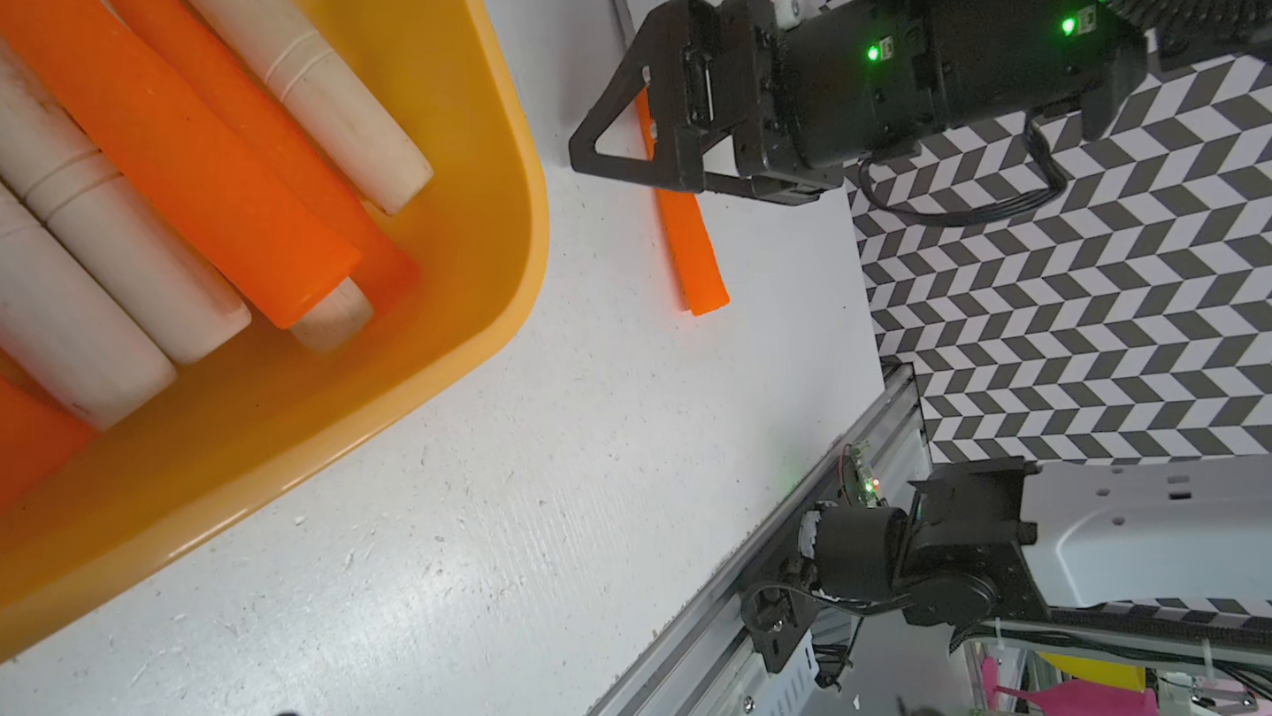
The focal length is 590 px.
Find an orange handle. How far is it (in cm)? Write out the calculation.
Position in the image: (119, 89)
Endpoints: (46, 86), (115, 17)
Apparent span = √((115 - 46)² + (86 - 17)²) = 98 px
Real span ≈ 2.2 cm
Distance from the camera = focal length × real span / apparent span = 590 × 2.2 / 98 = 13.2 cm
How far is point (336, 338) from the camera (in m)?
0.18
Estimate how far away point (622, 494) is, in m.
0.32
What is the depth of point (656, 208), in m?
0.36
